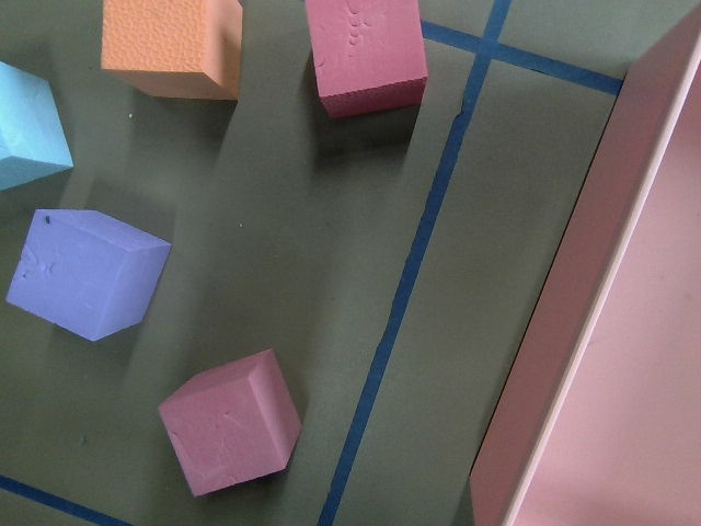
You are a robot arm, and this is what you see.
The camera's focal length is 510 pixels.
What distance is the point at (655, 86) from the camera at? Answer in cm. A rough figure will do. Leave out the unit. 25
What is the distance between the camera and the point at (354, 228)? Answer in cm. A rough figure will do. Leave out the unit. 34
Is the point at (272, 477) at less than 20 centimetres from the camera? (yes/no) no
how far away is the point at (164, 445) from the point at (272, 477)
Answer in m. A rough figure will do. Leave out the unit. 0.08
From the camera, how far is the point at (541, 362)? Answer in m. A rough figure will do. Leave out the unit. 0.28
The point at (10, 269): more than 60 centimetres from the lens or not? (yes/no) no
